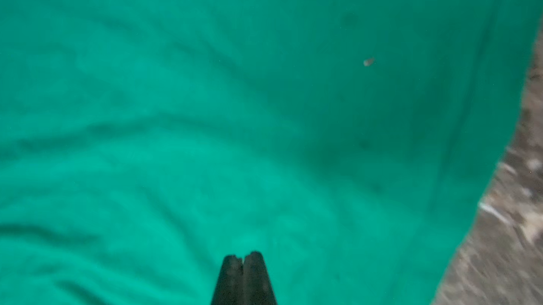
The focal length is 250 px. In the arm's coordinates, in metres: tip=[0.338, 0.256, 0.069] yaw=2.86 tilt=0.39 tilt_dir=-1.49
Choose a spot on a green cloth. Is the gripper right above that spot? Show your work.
Green cloth: pixel (141, 115)
Where the gripper would land: (257, 207)
Gap right in the image ≈ -0.067 m
Gap up in the image ≈ 0.049 m
Image right, in the arm's axes = (cos(yaw), sin(yaw)) = (cos(2.86), sin(2.86)) = (-0.961, 0.278)
Image up, in the arm's axes = (-sin(yaw), cos(yaw)) = (-0.278, -0.961)
Move = gap right × image right + gap up × image up = -0.067 × (-0.961, 0.278) + 0.049 × (-0.278, -0.961) = (0.051, -0.066) m
Goal = tip + move = (0.338, 0.256) + (0.051, -0.066) = (0.389, 0.190) m
Distance to move = √(0.051² + (-0.066)²) = 0.083 m
Lined up (within 0.02 m)? 0.083 ≥ 0.02, so no
